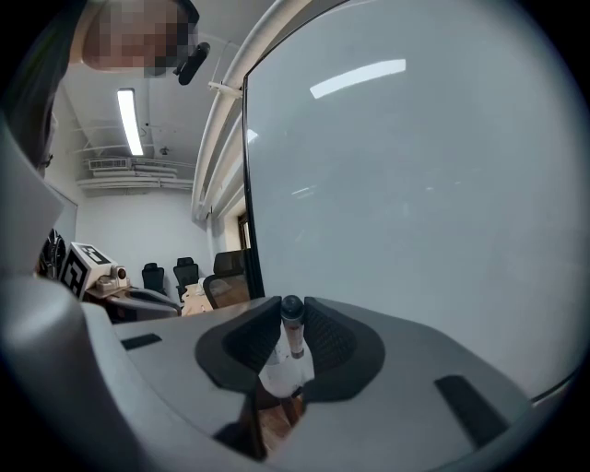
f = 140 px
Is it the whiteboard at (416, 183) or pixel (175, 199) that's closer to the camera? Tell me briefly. The whiteboard at (416, 183).
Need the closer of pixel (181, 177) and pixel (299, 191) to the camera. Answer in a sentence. Pixel (299, 191) sits closer.
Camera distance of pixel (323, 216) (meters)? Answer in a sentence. It's about 0.17 meters away.
